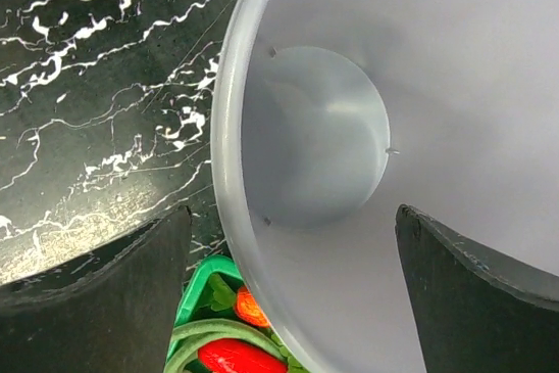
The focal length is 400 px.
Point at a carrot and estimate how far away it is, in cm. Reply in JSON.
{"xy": [247, 309], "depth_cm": 36.2}
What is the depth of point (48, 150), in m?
0.350
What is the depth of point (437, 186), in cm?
36.9
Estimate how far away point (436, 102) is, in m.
0.366
